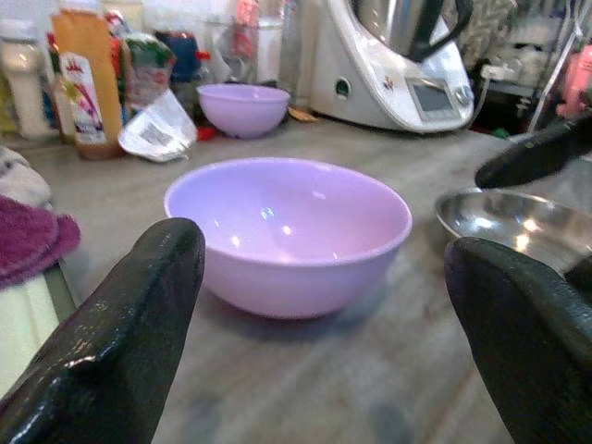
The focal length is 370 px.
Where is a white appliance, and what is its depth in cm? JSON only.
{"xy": [364, 83], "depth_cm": 63.1}
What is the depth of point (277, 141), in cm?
57.2
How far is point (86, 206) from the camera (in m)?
0.33
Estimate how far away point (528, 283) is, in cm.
7.0
